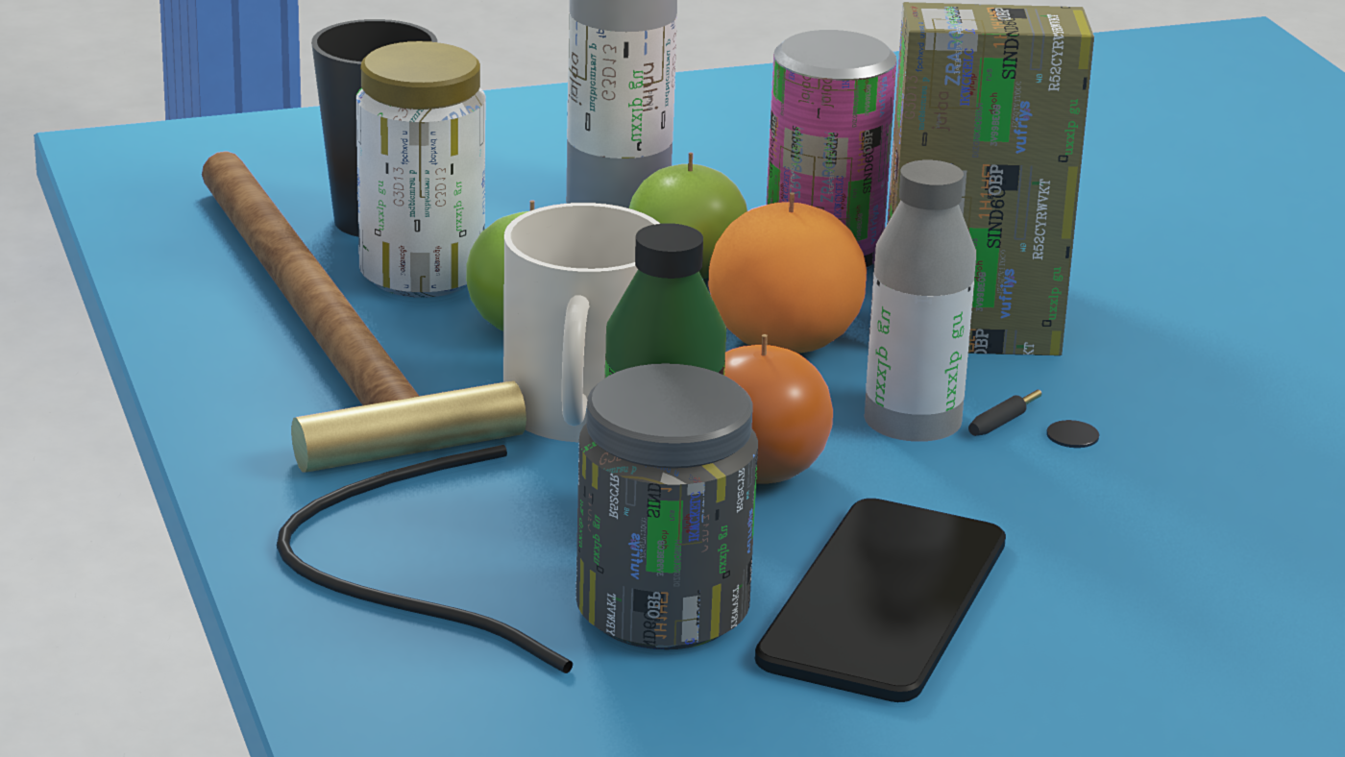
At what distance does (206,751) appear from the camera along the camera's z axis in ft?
8.80

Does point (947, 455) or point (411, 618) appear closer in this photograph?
point (411, 618)

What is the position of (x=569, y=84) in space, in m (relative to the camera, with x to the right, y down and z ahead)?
(-0.058, -0.165, 1.679)

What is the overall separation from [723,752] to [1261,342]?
489 millimetres

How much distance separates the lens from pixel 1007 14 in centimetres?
150.3

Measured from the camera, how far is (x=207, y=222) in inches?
66.05

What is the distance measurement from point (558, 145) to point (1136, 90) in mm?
379

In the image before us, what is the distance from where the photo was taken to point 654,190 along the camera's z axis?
160.3 centimetres

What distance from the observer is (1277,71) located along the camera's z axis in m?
1.94

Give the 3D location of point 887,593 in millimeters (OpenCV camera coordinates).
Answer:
(95, 95, 1331)

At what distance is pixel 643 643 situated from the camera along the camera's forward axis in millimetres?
1292

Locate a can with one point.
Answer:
(834, 128)

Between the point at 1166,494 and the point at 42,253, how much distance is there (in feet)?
7.82

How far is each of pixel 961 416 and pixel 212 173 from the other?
1.537 ft

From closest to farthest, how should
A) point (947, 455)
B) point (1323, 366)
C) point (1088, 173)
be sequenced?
1. point (947, 455)
2. point (1323, 366)
3. point (1088, 173)

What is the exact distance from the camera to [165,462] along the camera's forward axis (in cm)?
143.3

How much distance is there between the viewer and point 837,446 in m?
1.47

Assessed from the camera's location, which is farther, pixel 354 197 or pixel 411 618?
pixel 354 197
